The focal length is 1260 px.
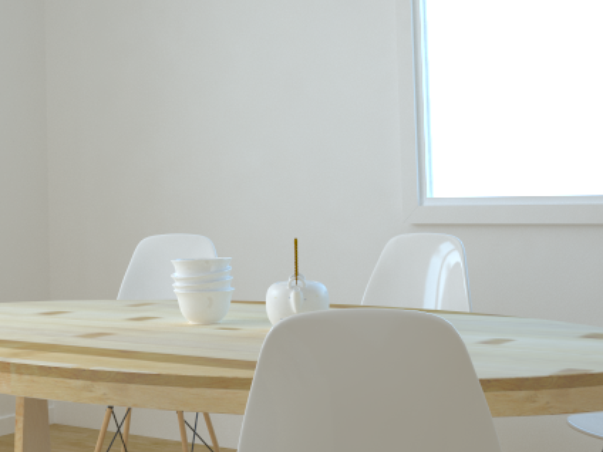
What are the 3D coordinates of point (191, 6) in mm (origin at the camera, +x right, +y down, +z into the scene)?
(-456, -909, 5142)

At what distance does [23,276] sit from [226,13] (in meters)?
1.52

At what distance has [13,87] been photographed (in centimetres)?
550

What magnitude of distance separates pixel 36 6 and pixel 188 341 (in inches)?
127

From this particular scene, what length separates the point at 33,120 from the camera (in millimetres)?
5598

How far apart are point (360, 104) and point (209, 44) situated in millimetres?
772

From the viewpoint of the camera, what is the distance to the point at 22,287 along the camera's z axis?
556 cm

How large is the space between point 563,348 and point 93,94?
11.1 ft

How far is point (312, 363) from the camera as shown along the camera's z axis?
5.70 ft

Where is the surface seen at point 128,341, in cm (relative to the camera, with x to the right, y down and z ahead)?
(-38, 25, 279)

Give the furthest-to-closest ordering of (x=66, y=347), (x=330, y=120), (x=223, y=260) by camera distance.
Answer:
(x=330, y=120)
(x=223, y=260)
(x=66, y=347)

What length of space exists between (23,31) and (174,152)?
3.16ft

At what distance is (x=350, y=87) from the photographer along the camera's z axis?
186 inches

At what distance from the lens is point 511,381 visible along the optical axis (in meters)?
2.21

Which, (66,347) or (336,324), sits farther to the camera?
(66,347)

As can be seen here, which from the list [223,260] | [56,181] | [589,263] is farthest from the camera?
[56,181]

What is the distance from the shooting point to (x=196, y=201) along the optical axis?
517 cm

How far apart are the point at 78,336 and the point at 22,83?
113 inches

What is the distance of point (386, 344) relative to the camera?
1.72 metres

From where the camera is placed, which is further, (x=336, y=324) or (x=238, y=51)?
(x=238, y=51)

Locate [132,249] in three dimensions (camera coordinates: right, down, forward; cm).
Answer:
(-72, 10, 539)

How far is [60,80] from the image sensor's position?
560 centimetres
